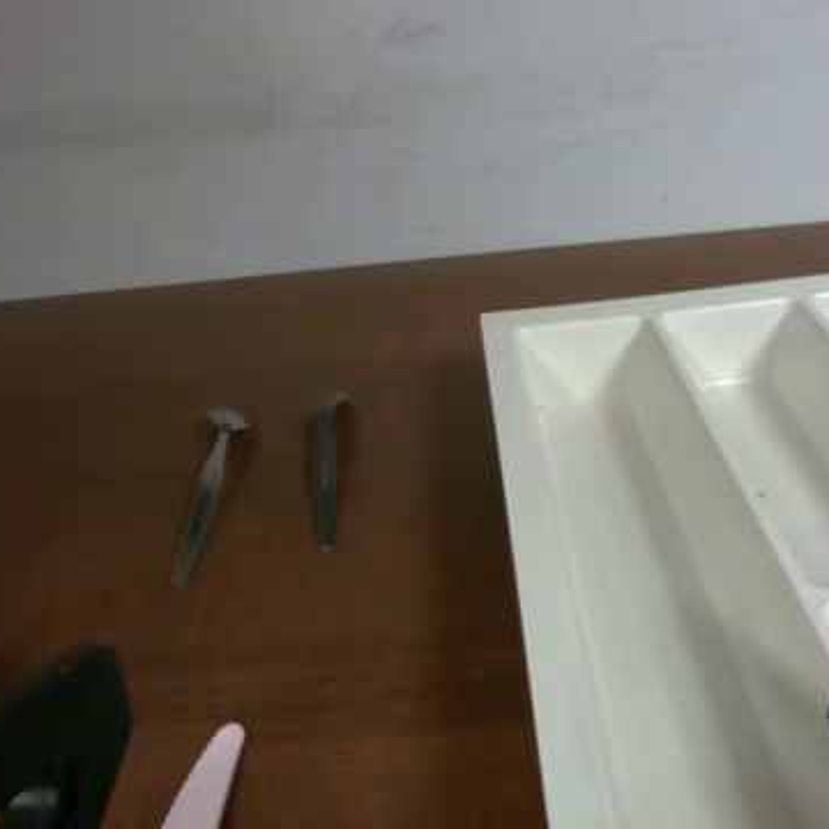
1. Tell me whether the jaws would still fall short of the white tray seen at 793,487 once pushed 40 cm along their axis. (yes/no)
no
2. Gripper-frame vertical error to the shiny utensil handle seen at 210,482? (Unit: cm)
13 down
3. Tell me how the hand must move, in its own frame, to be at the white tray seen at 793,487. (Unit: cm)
15 right, 12 down, 24 forward
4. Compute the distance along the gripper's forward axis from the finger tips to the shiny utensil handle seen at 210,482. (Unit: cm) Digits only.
27
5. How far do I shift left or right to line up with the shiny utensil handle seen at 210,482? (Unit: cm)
15 left
